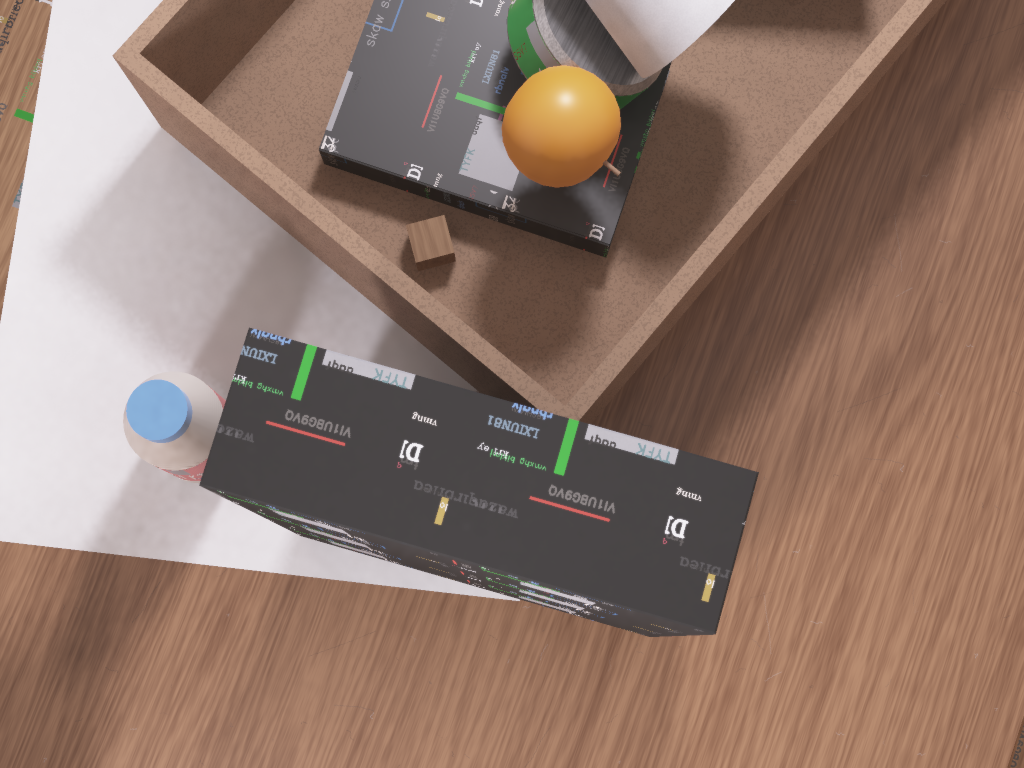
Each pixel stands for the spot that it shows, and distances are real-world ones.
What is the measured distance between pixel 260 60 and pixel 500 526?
1.455 feet

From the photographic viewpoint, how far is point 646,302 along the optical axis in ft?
3.13

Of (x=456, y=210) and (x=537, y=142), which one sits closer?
(x=537, y=142)

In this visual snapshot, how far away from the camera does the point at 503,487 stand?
633 millimetres

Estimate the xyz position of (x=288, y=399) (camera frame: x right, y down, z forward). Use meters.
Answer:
(-0.085, 0.006, 0.638)

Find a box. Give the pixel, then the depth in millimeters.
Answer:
(479, 489), 633 millimeters

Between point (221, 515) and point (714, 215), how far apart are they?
1.068 ft

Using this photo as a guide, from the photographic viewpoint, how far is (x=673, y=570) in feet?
2.06

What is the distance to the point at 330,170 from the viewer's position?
966 millimetres

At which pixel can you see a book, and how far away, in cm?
[450,120], 94.0 cm

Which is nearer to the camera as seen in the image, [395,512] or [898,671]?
[395,512]

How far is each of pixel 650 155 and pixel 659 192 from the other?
0.02 metres

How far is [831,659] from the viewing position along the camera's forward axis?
927 mm

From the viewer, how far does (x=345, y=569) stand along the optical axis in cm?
93.4

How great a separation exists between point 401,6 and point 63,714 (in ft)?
1.43

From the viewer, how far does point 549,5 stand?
34.58 inches

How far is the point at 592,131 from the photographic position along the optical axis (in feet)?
2.75

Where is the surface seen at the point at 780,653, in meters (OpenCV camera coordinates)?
(0.148, 0.148, 0.928)
